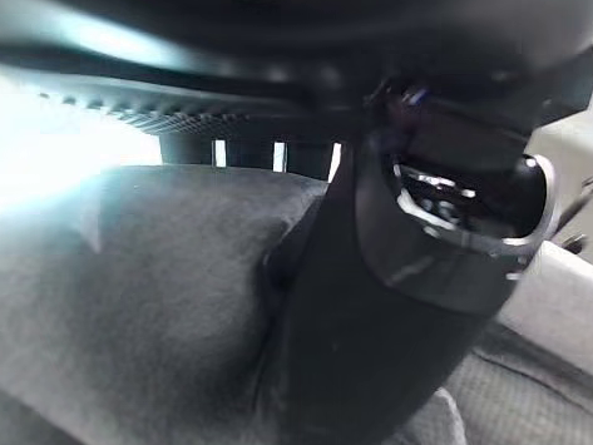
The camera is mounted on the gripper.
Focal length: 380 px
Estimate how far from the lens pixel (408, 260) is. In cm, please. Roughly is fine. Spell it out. Seven centimetres
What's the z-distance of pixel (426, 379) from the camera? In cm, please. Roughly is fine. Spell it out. Eight centimetres
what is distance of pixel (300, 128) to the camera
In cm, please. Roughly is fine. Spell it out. Eight centimetres
